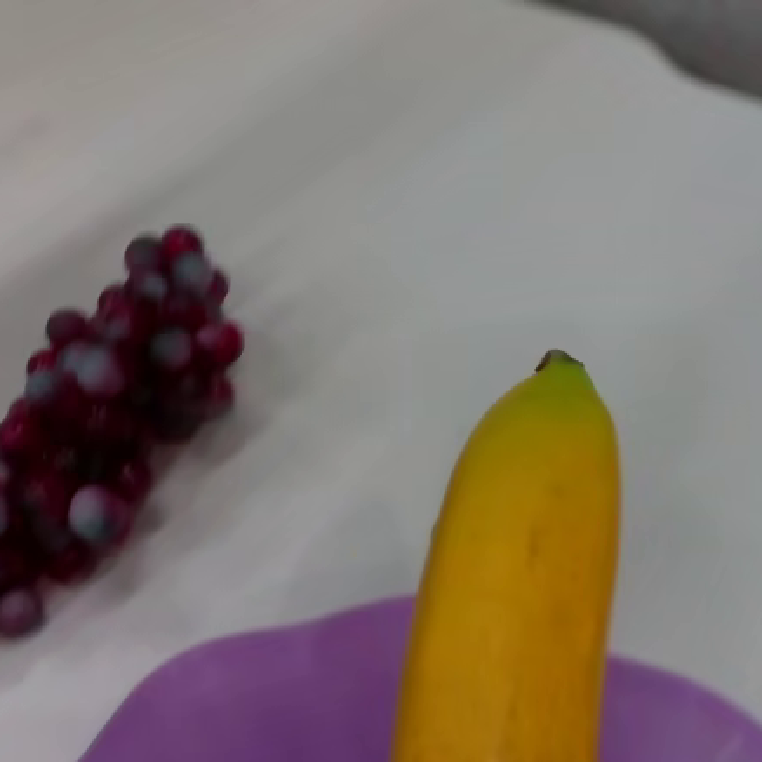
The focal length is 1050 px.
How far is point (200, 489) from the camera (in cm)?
39.6
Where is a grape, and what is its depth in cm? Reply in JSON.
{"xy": [20, 609], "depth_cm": 35.5}
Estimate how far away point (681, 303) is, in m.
0.422
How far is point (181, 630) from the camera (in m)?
0.356
